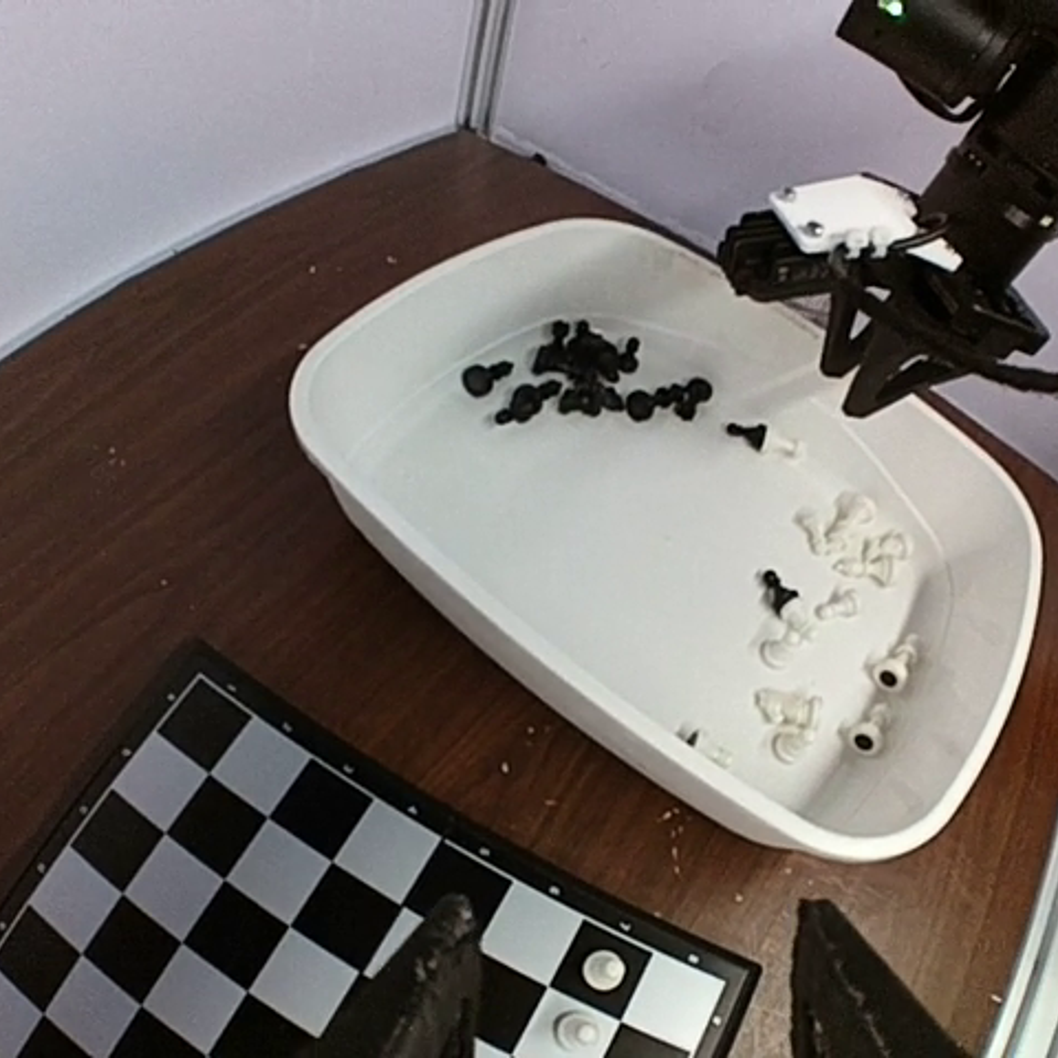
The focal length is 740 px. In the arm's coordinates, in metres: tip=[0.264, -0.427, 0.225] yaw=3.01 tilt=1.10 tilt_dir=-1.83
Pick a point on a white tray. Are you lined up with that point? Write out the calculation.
White tray: at (598, 549)
Where the gripper would land if lowered vertically: (513, 1002)
Offset right in the image: about 0.027 m
Offset up in the image: about 0.224 m
Image right, in the arm's axes = (cos(yaw), sin(yaw)) = (cos(3.01), sin(3.01)) = (-0.991, 0.131)
Image up, in the arm's axes = (-sin(yaw), cos(yaw)) = (-0.131, -0.991)
Move = offset right * image right + offset up * image up = 0.027 * (-0.991, 0.131) + 0.224 * (-0.131, -0.991) = (-0.056, -0.218) m
Goal = tip + move = (0.264, -0.427) + (-0.056, -0.218) = (0.208, -0.645) m
Distance to move = sqrt((-0.056)^2 + (-0.218)^2) = 0.225 m
Lined up (within 0.02 m)? 0.225 >= 0.02, so no
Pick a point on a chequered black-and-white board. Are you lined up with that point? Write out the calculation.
Chequered black-and-white board: at (241, 865)
Where the gripper would land if lowered vertically: (513, 1002)
Offset right in the image: about -0.111 m
Offset up in the image: about 0.038 m
Image right, in the arm's axes = (cos(yaw), sin(yaw)) = (cos(3.01), sin(3.01)) = (-0.991, 0.131)
Image up, in the arm's axes = (-sin(yaw), cos(yaw)) = (-0.131, -0.991)
Move = offset right * image right + offset up * image up = -0.111 * (-0.991, 0.131) + 0.038 * (-0.131, -0.991) = (0.105, -0.052) m
Goal = tip + move = (0.264, -0.427) + (0.105, -0.052) = (0.369, -0.479) m
Distance to move = sqrt(0.105^2 + (-0.052)^2) = 0.117 m
Lined up (within 0.02 m)? 0.117 >= 0.02, so no
